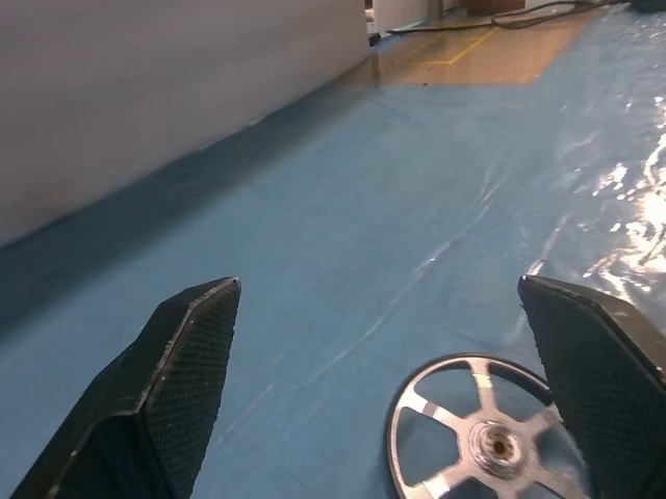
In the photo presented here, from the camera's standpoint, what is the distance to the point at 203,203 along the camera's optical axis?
455 mm

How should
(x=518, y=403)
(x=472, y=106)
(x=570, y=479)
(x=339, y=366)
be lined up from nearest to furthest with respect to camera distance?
1. (x=570, y=479)
2. (x=518, y=403)
3. (x=339, y=366)
4. (x=472, y=106)

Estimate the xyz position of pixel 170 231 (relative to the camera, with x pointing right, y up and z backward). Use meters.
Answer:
(-0.170, 0.021, -0.416)

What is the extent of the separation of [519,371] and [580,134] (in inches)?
12.08

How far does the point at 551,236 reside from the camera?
0.920 feet

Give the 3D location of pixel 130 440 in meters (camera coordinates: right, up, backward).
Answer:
(-0.030, -0.027, -0.058)

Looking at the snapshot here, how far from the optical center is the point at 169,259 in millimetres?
371

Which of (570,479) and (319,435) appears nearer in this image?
(570,479)

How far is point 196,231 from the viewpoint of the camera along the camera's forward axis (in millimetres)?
404

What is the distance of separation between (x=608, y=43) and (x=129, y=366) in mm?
762

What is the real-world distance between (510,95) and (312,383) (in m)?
0.457

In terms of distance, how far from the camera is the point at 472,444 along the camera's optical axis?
0.153 m

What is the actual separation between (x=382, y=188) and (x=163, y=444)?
34.6cm

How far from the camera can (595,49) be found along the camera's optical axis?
588 mm

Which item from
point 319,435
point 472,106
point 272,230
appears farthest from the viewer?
point 472,106

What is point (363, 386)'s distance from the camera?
21.8 centimetres

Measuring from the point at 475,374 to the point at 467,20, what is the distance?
39.47 inches

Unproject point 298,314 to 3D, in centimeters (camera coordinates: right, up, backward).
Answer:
(-2.5, -4.2, -27.5)

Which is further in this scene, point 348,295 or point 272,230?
point 272,230

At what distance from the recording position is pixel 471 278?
0.265m

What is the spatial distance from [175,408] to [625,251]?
28.2 centimetres

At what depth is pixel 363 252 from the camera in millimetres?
315

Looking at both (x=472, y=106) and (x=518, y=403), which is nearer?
(x=518, y=403)
